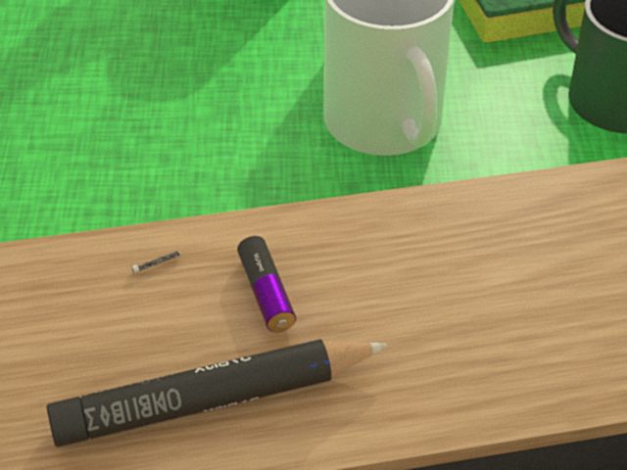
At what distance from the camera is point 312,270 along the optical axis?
1.978 ft

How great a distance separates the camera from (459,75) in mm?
960

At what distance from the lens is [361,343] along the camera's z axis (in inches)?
21.89

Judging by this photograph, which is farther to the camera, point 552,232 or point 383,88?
point 383,88

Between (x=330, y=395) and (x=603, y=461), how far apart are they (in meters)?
0.161

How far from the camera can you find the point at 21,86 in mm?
951

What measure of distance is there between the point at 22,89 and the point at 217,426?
48.4cm

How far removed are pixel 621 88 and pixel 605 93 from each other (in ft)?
0.042

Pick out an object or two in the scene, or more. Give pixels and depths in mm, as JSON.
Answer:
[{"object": "mug", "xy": [385, 72], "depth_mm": 844}, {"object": "bolt", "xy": [154, 262], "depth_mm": 602}]

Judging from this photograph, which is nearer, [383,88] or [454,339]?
[454,339]

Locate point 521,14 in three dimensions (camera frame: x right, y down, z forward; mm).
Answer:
(161, -171, 975)

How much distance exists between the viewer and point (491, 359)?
1.857ft

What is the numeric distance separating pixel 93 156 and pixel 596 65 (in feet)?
1.186

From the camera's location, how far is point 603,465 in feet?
2.061

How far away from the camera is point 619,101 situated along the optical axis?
35.23 inches

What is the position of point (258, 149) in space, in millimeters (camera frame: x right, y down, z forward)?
(-40, -61, 903)

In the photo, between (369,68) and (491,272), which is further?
(369,68)

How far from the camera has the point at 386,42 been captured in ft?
2.710
